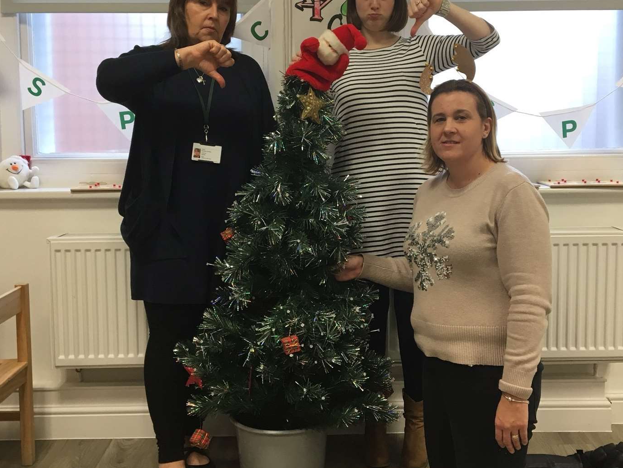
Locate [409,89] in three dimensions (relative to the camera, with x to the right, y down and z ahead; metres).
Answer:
(0.28, -0.41, 1.89)

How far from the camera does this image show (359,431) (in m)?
2.33

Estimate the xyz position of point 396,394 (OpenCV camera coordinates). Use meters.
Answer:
(0.30, 0.57, 2.35)

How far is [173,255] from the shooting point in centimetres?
183

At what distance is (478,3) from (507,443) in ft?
5.19

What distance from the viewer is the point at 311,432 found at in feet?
5.85

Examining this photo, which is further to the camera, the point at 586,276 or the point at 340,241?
the point at 586,276

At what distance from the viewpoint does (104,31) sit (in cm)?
246

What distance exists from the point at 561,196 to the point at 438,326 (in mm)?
1002

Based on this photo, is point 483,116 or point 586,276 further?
point 586,276

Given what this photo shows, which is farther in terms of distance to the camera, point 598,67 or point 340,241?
point 598,67

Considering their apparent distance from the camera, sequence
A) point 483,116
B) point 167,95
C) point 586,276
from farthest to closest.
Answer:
1. point 586,276
2. point 167,95
3. point 483,116

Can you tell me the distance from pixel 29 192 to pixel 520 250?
1681mm

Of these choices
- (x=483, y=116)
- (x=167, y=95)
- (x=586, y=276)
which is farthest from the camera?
(x=586, y=276)

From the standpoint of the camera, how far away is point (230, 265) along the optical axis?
1.73 meters

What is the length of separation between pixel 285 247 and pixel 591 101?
1.48 meters

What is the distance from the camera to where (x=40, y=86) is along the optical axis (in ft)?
7.52

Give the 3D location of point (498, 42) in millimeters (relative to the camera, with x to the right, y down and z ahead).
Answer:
(533, -548, 1870)

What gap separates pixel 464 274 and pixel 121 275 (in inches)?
47.5

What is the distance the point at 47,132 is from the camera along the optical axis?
2.53 meters

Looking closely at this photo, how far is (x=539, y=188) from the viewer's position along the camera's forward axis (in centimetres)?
229

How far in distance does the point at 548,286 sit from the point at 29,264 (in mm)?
1771

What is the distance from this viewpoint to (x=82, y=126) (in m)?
2.51
